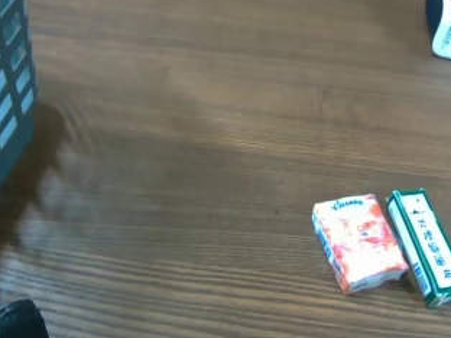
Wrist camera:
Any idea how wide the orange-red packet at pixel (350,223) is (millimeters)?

54 mm

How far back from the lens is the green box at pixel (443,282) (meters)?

0.353 m

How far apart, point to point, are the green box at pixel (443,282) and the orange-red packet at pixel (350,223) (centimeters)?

8.2 cm

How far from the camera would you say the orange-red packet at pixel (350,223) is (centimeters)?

37.0 cm

